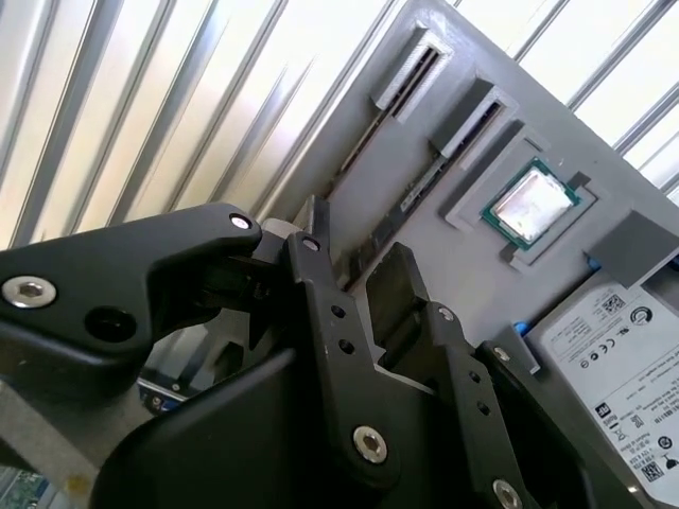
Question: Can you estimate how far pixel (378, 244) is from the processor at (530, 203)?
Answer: 7.9cm

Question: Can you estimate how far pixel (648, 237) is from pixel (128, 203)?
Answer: 26.7cm

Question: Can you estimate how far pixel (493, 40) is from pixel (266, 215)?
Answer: 13.8cm

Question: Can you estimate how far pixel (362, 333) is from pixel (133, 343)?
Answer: 4.3cm

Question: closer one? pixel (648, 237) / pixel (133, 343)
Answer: pixel (133, 343)

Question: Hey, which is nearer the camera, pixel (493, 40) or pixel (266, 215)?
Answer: pixel (493, 40)

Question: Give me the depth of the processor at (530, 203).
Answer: 20.8cm

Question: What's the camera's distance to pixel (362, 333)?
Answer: 8.6cm

